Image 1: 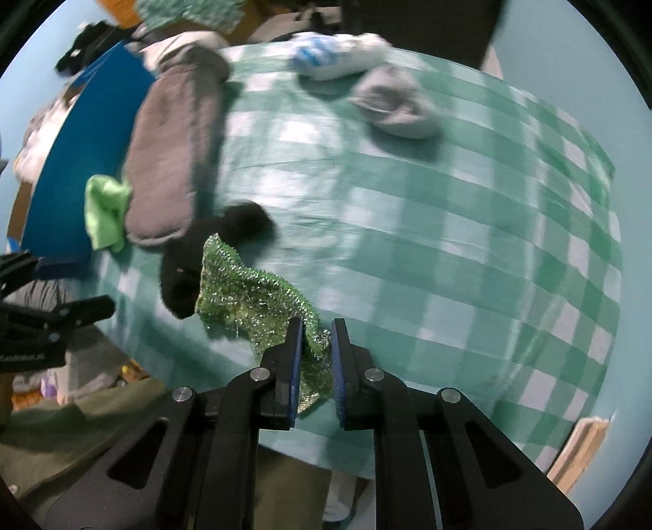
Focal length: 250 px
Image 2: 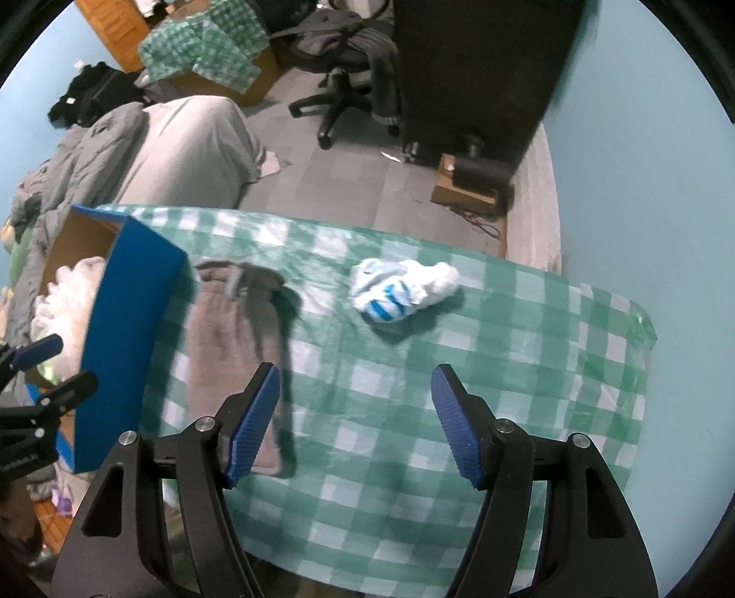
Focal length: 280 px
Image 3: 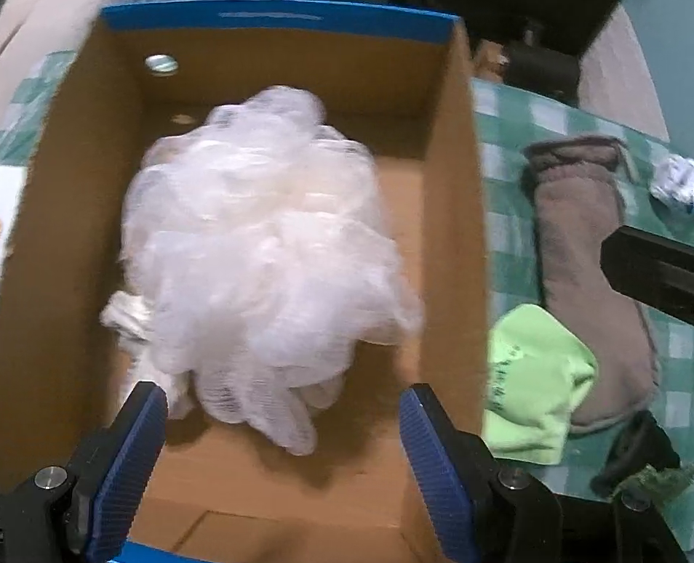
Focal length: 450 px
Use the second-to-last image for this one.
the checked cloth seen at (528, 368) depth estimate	229mm.
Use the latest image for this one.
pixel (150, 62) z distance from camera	268mm.
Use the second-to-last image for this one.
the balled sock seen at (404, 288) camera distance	223mm.
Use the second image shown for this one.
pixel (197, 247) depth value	310mm.
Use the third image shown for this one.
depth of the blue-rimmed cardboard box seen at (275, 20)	231mm.
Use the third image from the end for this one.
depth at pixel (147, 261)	200mm.
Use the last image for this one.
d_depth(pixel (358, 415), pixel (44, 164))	84mm.
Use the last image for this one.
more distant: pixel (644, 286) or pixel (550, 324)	Pixel (550, 324).
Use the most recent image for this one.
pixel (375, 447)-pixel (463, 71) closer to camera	Pixel (463, 71).
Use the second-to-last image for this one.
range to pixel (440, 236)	1021mm.
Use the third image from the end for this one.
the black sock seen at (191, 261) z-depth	151mm.
